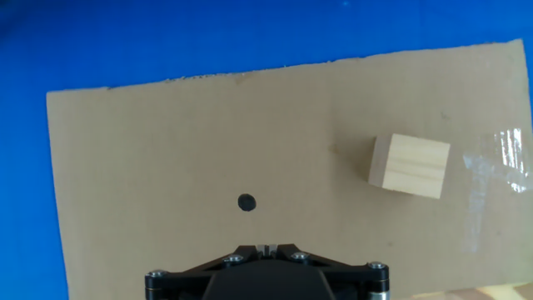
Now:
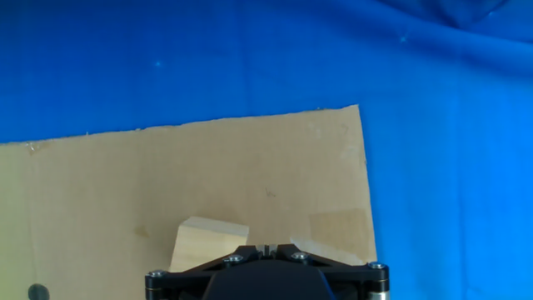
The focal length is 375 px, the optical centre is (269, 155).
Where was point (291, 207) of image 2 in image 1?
[463, 128]
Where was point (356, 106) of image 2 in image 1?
[521, 40]
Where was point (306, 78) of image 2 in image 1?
[476, 15]
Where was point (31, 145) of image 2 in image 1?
[236, 76]
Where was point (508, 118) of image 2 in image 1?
out of view
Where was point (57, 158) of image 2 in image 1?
[259, 87]
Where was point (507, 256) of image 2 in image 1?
out of view
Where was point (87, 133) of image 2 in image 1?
[284, 66]
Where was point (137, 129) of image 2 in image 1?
[328, 61]
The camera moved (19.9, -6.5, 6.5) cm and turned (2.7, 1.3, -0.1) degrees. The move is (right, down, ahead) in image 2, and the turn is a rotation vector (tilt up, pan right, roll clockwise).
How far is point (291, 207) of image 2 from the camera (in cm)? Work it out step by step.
In image 1: (463, 128)
Lens distortion: small
Corrected for the turn = (463, 128) rotated by (-2.7, -1.3, 0.1) degrees = (452, 146)
Shift in x = 452 - 291 = 161 px
Pixels from centre = 452 - 269 = 183 px
Depth = (focal length * move right - pixels from centre * move ahead) / shift = (375 * 19.9 - 183 * 6.5) / 161 = (7462.5 - 1189.5) / 161 = 6273 / 161 = 39.0 cm
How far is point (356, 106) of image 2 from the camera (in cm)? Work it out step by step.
In image 1: (521, 40)
Lens distortion: small
Corrected for the turn = (521, 40) rotated by (-2.7, -1.3, 0.1) degrees = (506, 61)
Shift in x = 506 - 356 = 150 px
Pixels from centre = 506 - 269 = 237 px
Depth = (focal length * move right - pixels from centre * move ahead) / shift = (375 * 19.9 - 237 * 6.5) / 150 = (7462.5 - 1540.5) / 150 = 5922 / 150 = 39.5 cm
